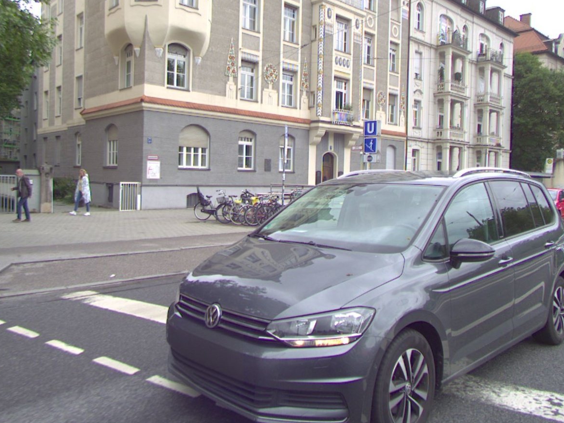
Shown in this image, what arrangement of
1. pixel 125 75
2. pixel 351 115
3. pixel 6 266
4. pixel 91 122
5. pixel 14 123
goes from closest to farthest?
pixel 6 266
pixel 125 75
pixel 91 122
pixel 351 115
pixel 14 123

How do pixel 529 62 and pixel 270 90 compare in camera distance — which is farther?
pixel 529 62

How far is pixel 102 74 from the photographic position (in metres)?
24.6

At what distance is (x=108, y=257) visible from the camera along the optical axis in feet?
28.4

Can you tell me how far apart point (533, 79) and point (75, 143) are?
4649 cm

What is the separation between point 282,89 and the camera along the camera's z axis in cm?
3129

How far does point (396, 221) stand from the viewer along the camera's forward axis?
4799 mm

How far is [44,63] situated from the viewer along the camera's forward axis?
28.8 ft

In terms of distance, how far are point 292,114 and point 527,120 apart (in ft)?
118

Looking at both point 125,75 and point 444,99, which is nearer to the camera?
point 125,75

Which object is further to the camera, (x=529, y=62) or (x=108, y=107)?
(x=529, y=62)

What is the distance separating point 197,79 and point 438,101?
79.7 ft

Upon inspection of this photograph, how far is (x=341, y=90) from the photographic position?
3292cm

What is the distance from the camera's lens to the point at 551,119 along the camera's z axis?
1994 inches

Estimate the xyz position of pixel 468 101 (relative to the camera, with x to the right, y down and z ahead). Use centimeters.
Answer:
(1572, -903, 4198)

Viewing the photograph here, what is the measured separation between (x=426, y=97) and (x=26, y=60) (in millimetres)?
35751

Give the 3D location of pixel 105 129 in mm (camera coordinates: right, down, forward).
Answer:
(-9413, -4197, 24528)

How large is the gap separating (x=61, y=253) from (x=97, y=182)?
57.6ft

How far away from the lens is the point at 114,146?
24164 millimetres

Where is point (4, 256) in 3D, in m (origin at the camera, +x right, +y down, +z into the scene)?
(-4.91, 0.77, 8.12)

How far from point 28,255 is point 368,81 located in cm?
2899

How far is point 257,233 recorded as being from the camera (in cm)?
420

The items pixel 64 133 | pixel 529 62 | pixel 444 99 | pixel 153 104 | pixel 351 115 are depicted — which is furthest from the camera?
pixel 529 62
